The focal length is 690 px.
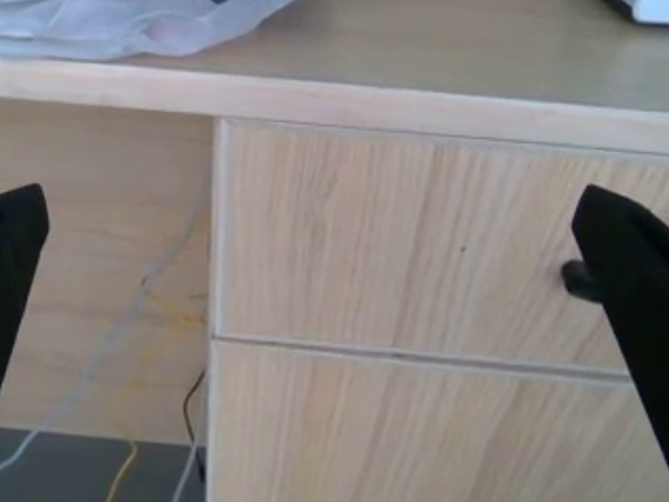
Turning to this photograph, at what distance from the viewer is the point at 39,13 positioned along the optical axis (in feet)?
0.768

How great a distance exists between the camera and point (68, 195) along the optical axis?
808mm

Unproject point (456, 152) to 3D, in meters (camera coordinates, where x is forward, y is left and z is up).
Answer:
(0.277, -0.047, 0.039)

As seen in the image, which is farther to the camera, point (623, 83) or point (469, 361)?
point (469, 361)

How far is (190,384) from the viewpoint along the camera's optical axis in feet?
3.310

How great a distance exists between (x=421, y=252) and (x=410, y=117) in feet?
0.227

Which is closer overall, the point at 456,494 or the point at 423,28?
the point at 423,28

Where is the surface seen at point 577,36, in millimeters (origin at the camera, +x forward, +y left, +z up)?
(316, -107, 96)

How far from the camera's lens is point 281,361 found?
0.355 m

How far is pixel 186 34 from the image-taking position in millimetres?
252

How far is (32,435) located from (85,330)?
10.33 inches

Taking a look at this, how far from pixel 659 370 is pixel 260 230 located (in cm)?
21.2

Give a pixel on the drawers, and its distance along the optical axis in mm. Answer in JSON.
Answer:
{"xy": [478, 243], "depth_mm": 305}

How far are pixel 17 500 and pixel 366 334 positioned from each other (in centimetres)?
90.8

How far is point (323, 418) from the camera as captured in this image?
382mm

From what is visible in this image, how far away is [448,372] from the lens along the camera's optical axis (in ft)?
1.164

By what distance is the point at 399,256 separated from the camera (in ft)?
1.017

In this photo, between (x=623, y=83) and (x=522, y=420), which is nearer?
(x=623, y=83)
